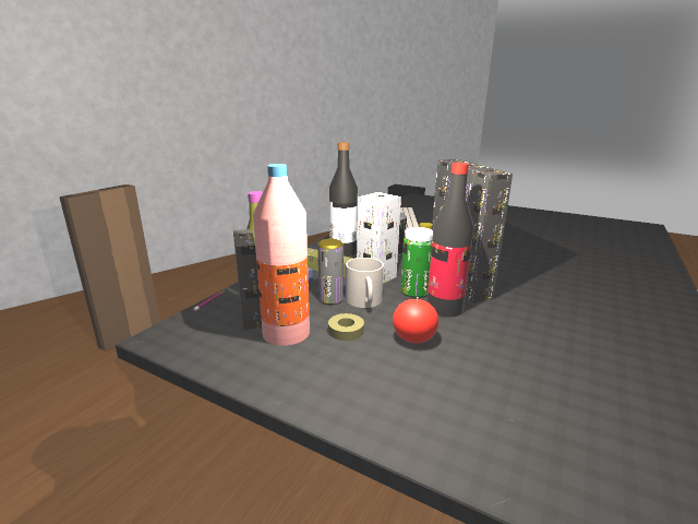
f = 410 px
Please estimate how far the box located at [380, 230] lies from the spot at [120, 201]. Somewhere around 180.8 centimeters.
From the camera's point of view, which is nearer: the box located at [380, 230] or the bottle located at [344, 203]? The box, by the look of it.
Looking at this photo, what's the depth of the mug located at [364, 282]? The depth is 85.0 centimeters.
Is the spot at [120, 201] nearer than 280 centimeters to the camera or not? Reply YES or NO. YES
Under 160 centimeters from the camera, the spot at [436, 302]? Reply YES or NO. YES
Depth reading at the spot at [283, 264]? The camera is 68.2 centimeters from the spot at [283, 264].
